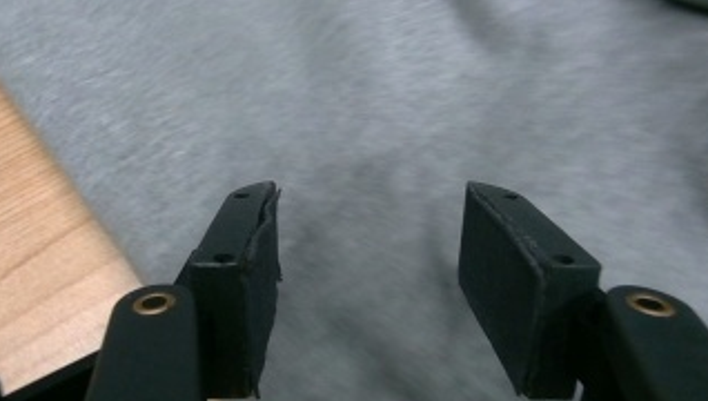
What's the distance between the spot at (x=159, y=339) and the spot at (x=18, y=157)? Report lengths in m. 0.119 metres.
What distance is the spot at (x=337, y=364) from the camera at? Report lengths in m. 0.097 metres.
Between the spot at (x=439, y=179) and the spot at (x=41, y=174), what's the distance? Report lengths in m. 0.117 metres.
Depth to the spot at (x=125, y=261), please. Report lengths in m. 0.120 metres.
